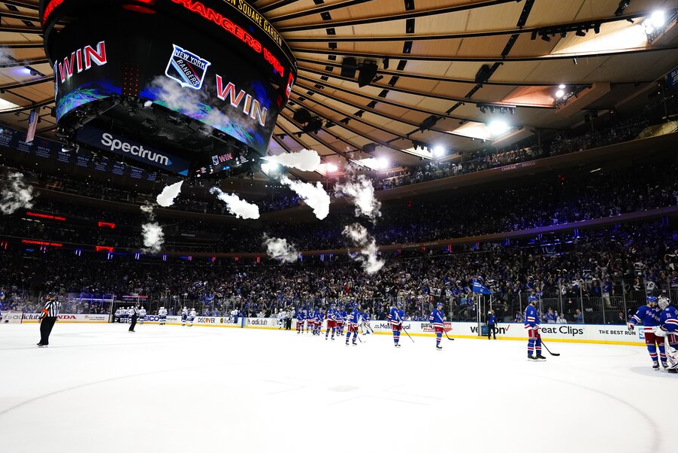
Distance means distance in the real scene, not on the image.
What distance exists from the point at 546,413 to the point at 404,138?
766 inches

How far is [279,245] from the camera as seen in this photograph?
4707cm

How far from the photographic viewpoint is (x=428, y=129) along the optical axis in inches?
859

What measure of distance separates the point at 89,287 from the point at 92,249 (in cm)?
531

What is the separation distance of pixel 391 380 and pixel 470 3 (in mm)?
10565

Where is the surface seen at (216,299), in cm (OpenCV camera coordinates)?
(-1141, 686, 3896)

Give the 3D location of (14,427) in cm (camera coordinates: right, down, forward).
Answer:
(-344, 213, 448)

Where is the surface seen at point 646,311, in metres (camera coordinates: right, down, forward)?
(7.77, 2.14, 10.23)

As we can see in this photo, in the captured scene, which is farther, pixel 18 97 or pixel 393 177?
pixel 393 177

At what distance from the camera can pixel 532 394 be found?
22.6 ft

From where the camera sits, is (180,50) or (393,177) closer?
(180,50)

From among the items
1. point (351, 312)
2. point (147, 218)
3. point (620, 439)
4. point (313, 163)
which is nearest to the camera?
point (620, 439)

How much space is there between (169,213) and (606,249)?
4203 centimetres

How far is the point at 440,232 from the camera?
3746 centimetres

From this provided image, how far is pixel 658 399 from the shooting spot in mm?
6504

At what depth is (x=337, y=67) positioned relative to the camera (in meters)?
15.8

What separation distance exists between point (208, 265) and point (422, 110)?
37.1m

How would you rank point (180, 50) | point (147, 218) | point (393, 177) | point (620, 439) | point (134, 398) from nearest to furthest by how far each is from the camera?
point (620, 439), point (134, 398), point (180, 50), point (393, 177), point (147, 218)

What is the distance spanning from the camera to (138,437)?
4236 millimetres

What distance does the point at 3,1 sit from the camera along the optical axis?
12.4m

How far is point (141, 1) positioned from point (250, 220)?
134 feet

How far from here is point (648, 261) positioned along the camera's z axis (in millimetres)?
23035

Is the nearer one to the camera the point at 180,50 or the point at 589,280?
the point at 180,50
